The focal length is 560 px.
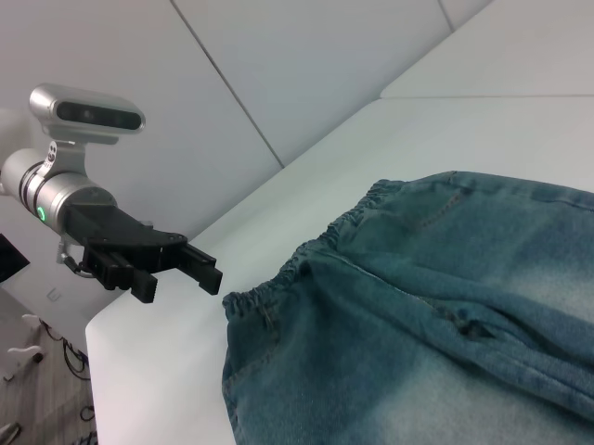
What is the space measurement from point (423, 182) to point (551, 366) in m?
0.278

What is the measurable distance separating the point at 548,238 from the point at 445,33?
2.162 feet

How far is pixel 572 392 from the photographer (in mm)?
289

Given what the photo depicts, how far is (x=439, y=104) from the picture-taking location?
77.1 centimetres

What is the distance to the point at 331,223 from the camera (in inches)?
22.73

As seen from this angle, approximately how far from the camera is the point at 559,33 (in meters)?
0.734

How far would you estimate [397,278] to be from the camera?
43.4 cm

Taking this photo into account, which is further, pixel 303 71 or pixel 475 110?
pixel 303 71

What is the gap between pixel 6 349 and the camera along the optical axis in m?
3.157

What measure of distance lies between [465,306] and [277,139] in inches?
24.05

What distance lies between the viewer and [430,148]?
0.674m

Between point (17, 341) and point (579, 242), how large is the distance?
342.6 centimetres

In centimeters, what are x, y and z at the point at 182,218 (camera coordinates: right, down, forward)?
(-19.4, -0.9, 90.3)

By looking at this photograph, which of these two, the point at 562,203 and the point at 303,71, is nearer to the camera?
the point at 562,203

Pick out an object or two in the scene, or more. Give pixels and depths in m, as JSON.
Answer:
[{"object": "waist", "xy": [306, 260], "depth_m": 0.527}]

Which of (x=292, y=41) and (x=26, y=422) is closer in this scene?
(x=292, y=41)

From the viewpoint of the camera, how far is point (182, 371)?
1.895 feet

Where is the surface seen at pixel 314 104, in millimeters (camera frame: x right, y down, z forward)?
(19, -197, 925)
